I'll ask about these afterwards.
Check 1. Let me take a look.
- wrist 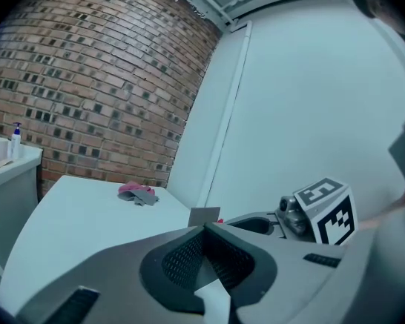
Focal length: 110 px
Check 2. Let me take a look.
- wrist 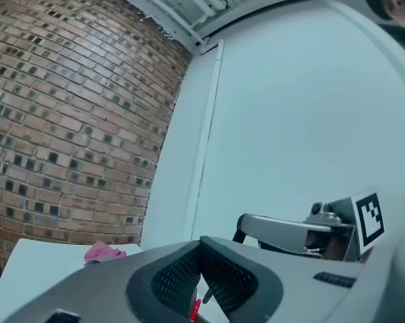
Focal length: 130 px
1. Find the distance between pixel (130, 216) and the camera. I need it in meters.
0.654 m
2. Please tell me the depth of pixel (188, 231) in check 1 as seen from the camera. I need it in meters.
0.089 m
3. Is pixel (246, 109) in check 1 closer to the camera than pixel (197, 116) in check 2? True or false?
True
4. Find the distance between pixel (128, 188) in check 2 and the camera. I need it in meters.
0.671 m
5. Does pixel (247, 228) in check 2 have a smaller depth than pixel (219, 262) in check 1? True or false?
False
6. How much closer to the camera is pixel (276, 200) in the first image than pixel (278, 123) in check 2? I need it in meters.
0.113 m
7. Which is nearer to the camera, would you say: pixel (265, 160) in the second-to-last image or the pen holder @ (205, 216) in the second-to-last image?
The pen holder @ (205, 216) in the second-to-last image
